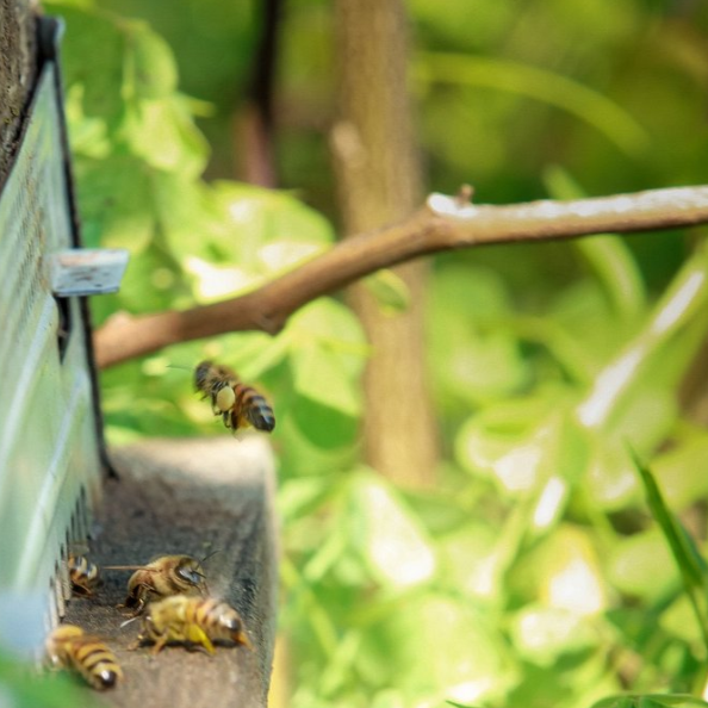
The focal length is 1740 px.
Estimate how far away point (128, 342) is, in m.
0.31
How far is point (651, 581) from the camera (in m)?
0.36
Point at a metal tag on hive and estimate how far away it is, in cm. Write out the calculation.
Position in the image: (88, 271)
Edges: (51, 278), (128, 264)
Size in the image = sqrt((128 - 51)^2 + (278 - 264)^2) = 78 px
Actual size: about 1.1 cm
Distance from the camera = focal length * actual size / size in the image = 1740 * 1.1 / 78 = 24.5 cm
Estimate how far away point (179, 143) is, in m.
0.35
